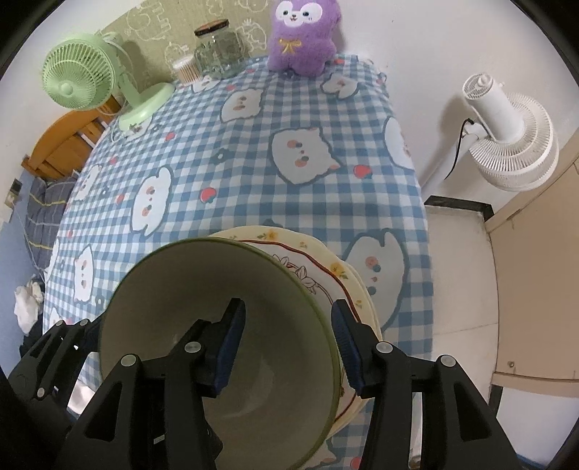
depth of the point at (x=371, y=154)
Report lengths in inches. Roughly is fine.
The camera sees the point at (x=371, y=154) at a depth of 10 inches.
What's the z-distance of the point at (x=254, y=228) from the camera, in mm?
In this image, the depth of the point at (x=254, y=228) is roughly 199 millimeters.
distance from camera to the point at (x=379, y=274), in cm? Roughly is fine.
The z-distance from the camera to the point at (x=379, y=274) is 21 centimeters.
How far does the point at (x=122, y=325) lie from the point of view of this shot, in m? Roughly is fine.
The distance from the camera to the point at (x=122, y=325) is 0.10 meters.
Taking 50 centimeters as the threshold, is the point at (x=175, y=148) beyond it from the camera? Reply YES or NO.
NO.
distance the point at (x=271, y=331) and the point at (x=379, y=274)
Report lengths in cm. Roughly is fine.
The real-world distance between the point at (x=271, y=331) and the point at (x=379, y=274) is approximately 14 centimeters.
